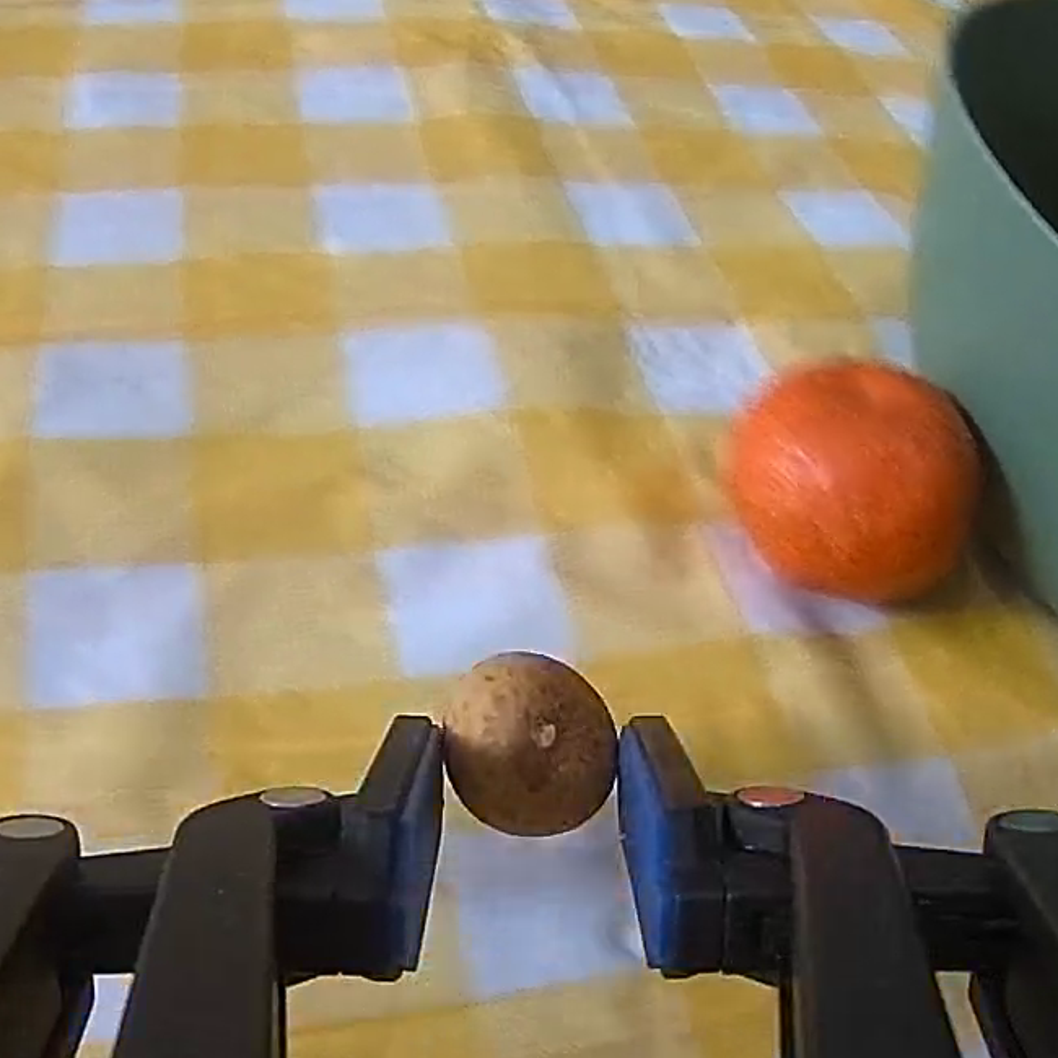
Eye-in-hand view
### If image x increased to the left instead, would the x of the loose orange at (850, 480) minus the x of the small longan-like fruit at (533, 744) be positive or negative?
negative

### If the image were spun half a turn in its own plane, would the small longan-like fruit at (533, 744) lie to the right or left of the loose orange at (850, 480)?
right

